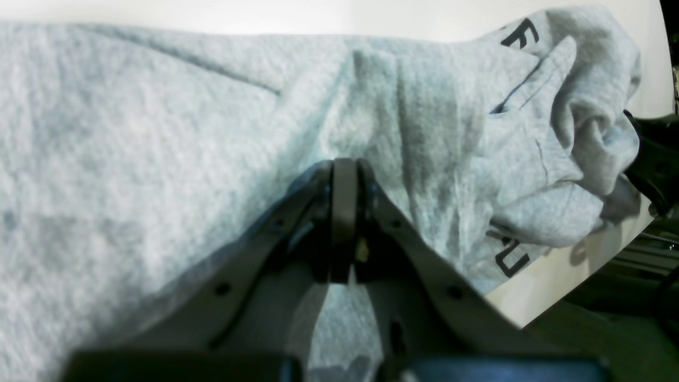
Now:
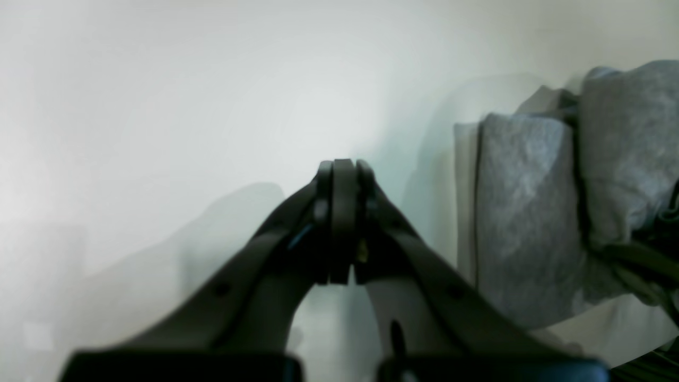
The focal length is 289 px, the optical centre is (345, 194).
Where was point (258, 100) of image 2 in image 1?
out of view
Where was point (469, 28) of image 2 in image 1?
out of view
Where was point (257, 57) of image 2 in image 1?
out of view
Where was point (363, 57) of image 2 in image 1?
out of view
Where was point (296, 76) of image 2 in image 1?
out of view
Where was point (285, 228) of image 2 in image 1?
on the gripper
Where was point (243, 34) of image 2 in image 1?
out of view
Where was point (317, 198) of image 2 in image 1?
on the gripper
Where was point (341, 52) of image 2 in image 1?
out of view
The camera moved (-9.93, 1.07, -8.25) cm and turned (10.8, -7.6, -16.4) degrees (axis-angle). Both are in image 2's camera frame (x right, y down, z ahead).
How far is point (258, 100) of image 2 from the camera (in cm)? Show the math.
Match in image 1: out of view, so can't triangulate
Depth: about 18.0 cm
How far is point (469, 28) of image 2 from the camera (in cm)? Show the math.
Match in image 1: out of view, so can't triangulate
Depth: about 21.6 cm
